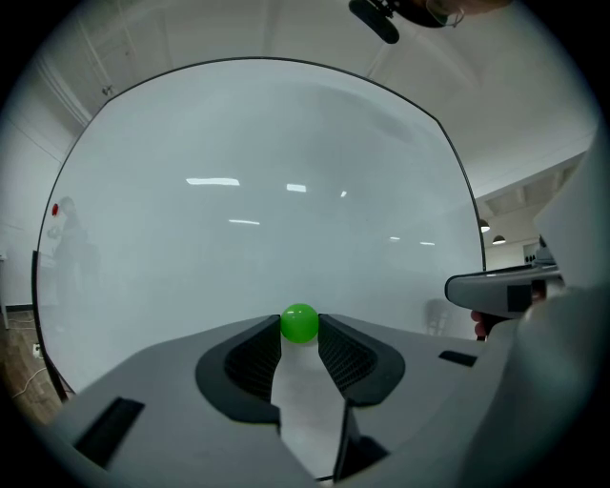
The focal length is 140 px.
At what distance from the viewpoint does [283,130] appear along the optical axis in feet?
0.47

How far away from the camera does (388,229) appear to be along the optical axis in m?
0.14

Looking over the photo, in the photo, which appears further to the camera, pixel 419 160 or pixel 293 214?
pixel 419 160

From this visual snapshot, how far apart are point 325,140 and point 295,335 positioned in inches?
8.13

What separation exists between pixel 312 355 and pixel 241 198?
15.2cm

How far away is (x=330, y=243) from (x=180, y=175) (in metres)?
0.17

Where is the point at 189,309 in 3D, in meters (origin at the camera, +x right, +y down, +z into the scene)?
(-0.096, 0.055, 0.095)

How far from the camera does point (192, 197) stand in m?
0.11

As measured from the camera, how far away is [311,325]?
11.0cm

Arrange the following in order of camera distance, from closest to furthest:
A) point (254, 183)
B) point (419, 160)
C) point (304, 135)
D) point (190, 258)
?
point (190, 258) < point (254, 183) < point (304, 135) < point (419, 160)

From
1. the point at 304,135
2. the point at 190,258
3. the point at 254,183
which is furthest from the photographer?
the point at 304,135

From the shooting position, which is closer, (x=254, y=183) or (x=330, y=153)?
(x=254, y=183)

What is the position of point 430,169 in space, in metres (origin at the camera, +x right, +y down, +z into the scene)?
(0.222, -0.132, 0.188)

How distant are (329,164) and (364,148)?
6.7cm

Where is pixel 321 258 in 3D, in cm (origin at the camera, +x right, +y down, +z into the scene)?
(1.5, 1.3, 12.3)

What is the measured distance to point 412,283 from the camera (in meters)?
0.14

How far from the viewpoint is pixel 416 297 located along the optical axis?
0.448 ft

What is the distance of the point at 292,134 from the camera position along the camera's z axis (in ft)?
0.47

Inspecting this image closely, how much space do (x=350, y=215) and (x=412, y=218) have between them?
3.60 inches

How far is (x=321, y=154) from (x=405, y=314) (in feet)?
0.65

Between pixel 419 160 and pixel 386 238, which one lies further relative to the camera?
pixel 419 160

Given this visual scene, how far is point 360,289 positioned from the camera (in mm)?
125

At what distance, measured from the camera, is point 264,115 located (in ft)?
0.47
